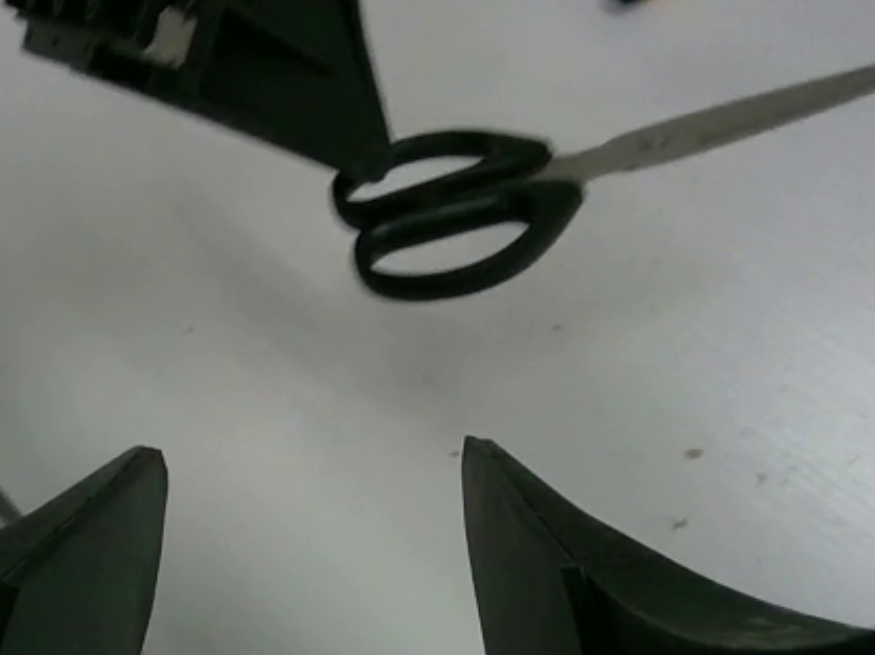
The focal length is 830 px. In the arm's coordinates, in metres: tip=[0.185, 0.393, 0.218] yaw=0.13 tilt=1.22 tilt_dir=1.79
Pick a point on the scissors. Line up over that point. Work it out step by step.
Scissors: pixel (517, 181)
Going straight down, the gripper lands at: (461, 557)
Error right in the picture ~ 0.039 m
Error up in the picture ~ 0.081 m
Picture right, in the arm's axes = (cos(yaw), sin(yaw)) = (cos(0.13), sin(0.13)) = (0.992, 0.130)
Picture up, in the arm's axes = (-sin(yaw), cos(yaw)) = (-0.130, 0.992)
Move = error right * picture right + error up * picture up = 0.039 * (0.992, 0.130) + 0.081 * (-0.130, 0.992) = (0.028, 0.085) m
New position = tip + move = (0.185, 0.393) + (0.028, 0.085) = (0.213, 0.478) m
Length of the move = sqrt(0.028**2 + 0.085**2) = 0.089 m
Lined up before the move (within 0.02 m)? 0.089 >= 0.02, so no
